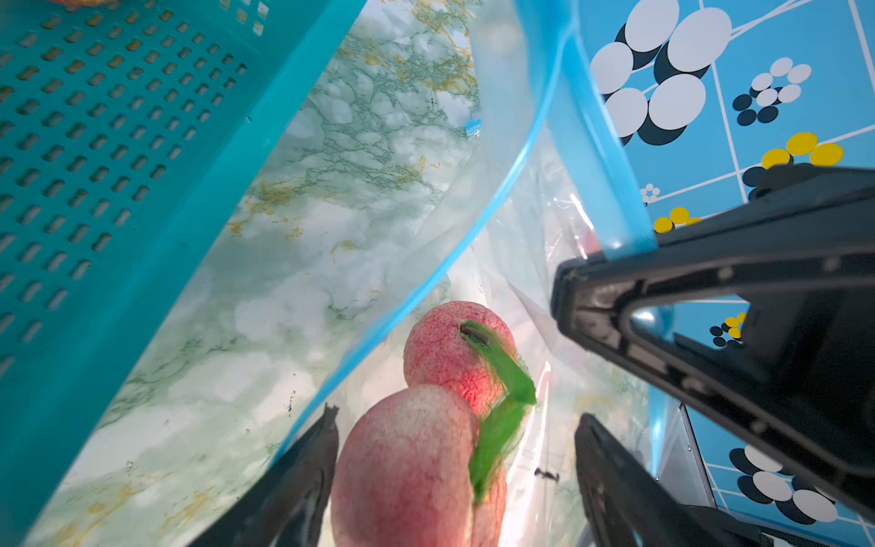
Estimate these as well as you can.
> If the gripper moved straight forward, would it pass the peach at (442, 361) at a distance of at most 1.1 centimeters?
nope
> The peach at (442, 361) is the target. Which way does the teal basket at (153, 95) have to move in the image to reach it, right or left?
right
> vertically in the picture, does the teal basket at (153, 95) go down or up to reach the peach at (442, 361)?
down
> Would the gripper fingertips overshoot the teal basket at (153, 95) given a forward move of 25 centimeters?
yep
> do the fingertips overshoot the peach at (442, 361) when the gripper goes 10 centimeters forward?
yep
